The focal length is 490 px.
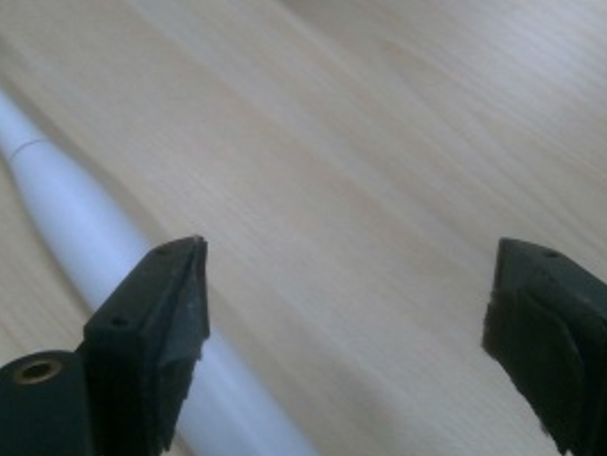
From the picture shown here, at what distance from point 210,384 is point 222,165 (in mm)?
82

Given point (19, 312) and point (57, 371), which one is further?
point (19, 312)

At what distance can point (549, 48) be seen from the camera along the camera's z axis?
226 mm

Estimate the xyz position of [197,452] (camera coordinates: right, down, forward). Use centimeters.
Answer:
(-3.1, 6.5, 14.1)

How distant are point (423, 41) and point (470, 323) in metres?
0.13

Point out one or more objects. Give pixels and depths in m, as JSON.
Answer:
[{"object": "toothbrush", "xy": [68, 231], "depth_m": 0.159}]

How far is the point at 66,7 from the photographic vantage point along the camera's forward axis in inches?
8.34

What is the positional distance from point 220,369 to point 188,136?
92 mm

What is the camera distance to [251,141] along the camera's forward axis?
0.630 ft

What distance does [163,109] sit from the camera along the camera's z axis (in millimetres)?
195

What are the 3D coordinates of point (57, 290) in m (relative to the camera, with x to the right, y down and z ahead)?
(-0.082, 0.021, 0.162)

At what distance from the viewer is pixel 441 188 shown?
19.1 cm

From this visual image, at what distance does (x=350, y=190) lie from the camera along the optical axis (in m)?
0.19

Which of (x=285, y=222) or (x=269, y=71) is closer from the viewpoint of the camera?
(x=285, y=222)

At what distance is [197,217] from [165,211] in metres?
0.01

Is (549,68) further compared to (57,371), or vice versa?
(549,68)

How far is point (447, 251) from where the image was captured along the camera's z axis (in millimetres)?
180

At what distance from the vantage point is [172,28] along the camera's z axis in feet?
0.69
